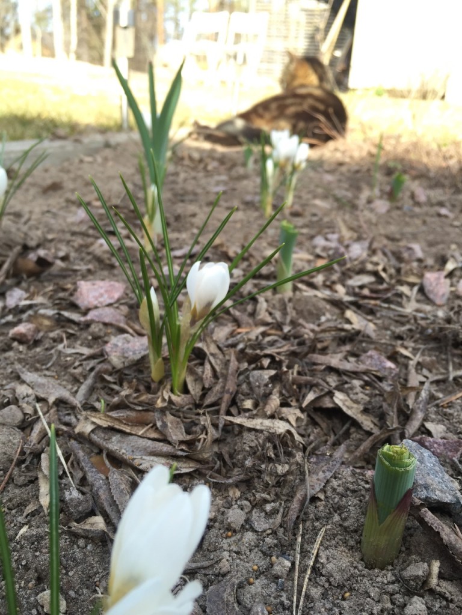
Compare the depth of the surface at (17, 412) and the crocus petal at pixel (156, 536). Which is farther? the surface at (17, 412)
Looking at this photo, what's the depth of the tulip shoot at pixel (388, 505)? 25 cm
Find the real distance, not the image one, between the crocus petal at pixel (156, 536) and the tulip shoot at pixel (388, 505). 9 cm
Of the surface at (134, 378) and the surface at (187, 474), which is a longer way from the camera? the surface at (134, 378)
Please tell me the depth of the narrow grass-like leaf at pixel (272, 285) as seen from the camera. 29 cm
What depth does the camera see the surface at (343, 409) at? 34 cm
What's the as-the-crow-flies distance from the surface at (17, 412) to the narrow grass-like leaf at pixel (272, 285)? 12 cm
